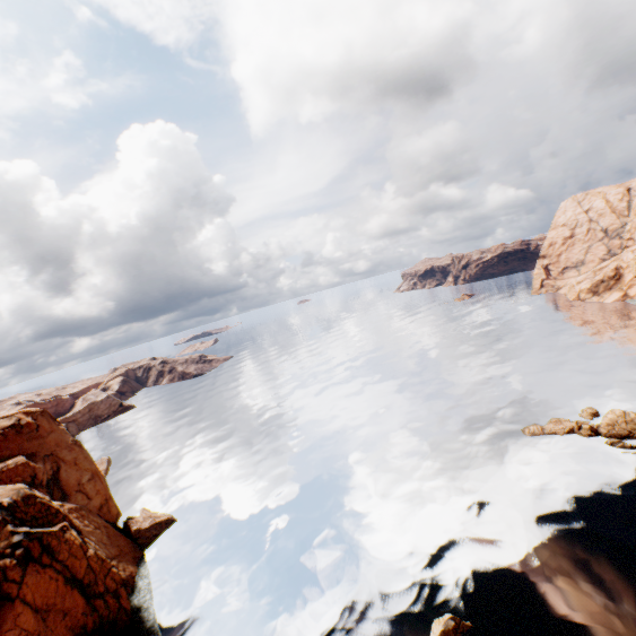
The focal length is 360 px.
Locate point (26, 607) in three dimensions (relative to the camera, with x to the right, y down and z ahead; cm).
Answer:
(-1971, 1954, 2490)

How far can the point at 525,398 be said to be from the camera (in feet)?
178

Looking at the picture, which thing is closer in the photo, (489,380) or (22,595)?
(22,595)

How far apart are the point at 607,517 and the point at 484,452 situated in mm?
13995

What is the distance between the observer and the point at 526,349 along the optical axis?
7320 cm

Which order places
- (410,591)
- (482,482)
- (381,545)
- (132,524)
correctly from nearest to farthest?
(410,591)
(381,545)
(482,482)
(132,524)

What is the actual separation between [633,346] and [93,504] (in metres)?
85.8

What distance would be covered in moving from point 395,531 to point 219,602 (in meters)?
17.4

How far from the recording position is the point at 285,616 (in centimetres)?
3047

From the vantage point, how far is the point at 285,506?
44896mm

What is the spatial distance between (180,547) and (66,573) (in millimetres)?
15730

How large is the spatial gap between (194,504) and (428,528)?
32.5m

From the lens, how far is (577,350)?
65798 mm

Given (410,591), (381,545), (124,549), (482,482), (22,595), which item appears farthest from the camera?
(124,549)

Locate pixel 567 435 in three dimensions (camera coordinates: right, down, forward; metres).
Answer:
(29.15, 13.73, 43.11)

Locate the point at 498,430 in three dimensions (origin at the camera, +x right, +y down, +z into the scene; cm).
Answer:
(2354, 1474, 4799)

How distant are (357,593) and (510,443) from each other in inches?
1007

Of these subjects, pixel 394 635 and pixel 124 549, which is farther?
pixel 124 549

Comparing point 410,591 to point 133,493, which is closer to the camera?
point 410,591

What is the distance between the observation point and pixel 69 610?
92.5 ft

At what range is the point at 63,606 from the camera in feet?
91.4

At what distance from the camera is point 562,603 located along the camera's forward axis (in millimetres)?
25576

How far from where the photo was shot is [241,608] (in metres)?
32.4
